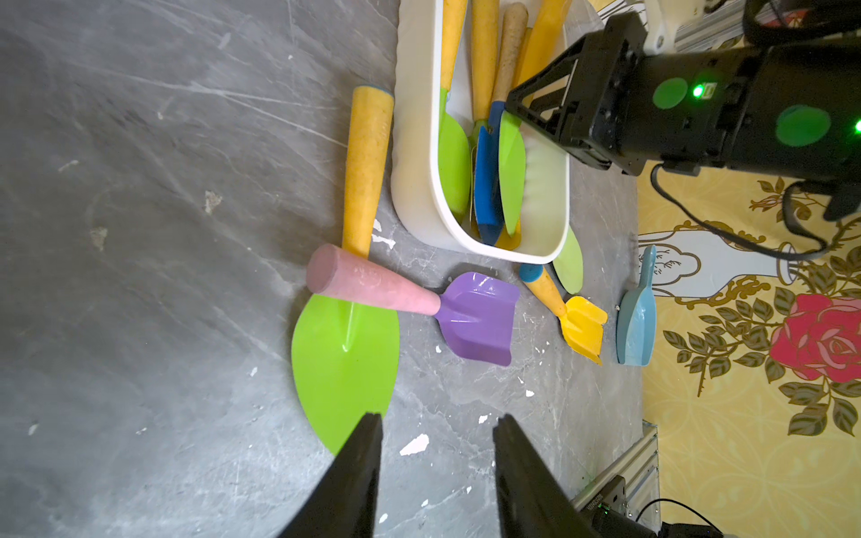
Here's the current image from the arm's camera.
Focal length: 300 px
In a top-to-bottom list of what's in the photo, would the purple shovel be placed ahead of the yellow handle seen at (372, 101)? No.
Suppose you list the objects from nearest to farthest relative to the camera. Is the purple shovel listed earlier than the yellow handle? No.
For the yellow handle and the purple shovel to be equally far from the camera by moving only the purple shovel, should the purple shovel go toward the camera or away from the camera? Toward the camera.
